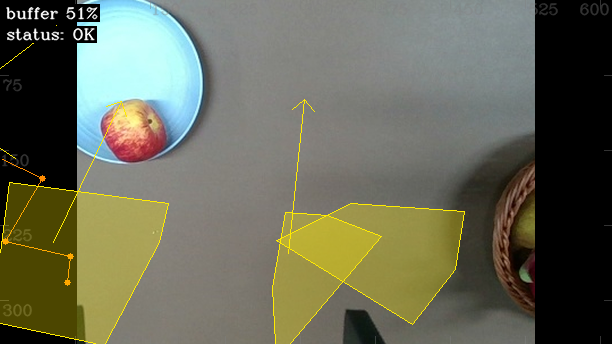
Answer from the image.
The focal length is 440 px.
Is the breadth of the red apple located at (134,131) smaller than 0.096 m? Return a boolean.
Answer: true
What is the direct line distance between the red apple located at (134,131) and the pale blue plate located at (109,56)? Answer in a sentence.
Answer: I'd say 0.116 m.
